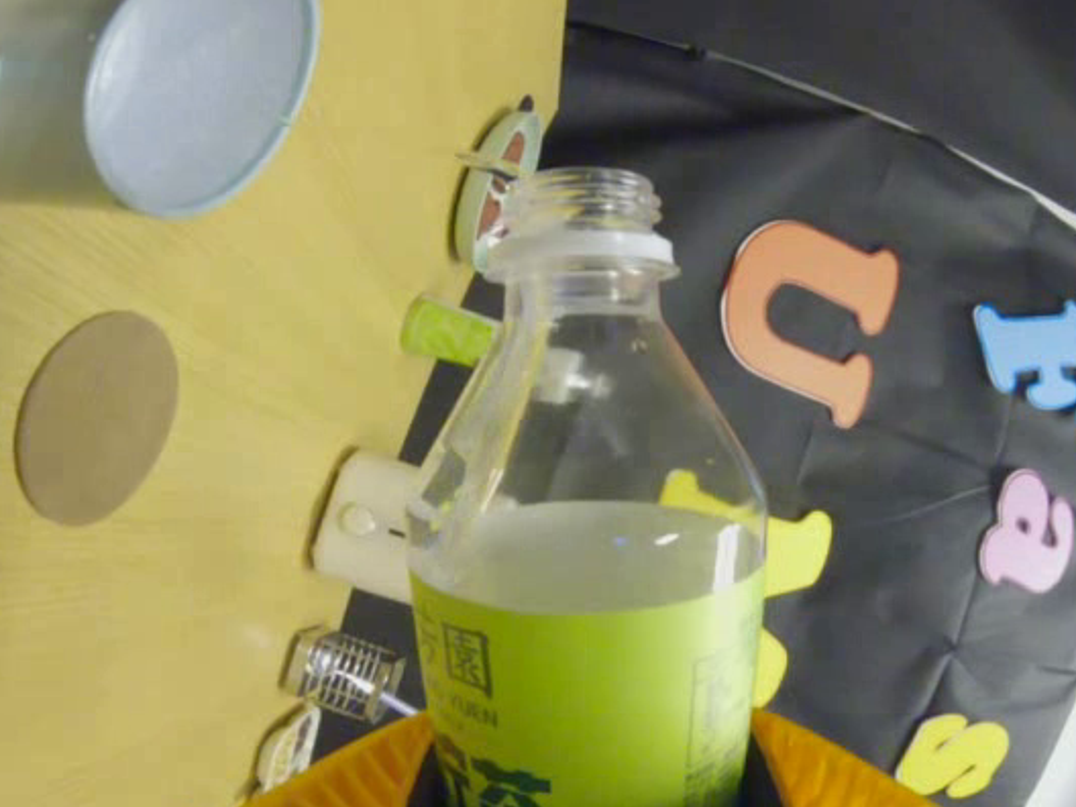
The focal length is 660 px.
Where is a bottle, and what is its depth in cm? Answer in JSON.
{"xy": [589, 585], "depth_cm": 8.8}
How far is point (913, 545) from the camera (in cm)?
94.6
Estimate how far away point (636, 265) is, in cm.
10.5
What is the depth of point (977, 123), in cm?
93.4
